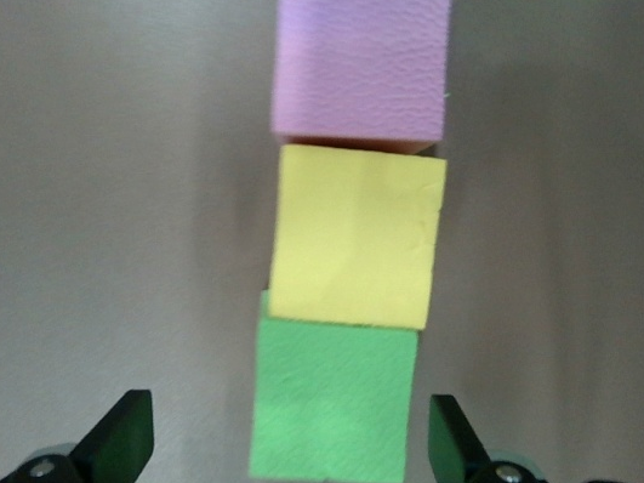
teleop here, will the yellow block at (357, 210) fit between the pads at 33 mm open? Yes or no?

No.

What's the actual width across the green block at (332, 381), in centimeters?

Looks like 5.7 cm.

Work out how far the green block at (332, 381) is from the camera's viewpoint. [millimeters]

It's roughly 174 mm from the lens.

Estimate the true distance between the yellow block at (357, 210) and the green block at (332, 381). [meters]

I get 0.064 m.

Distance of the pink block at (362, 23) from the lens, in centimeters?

That's 16.0 cm.

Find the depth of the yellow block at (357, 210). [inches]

I'd say 6.6 in.

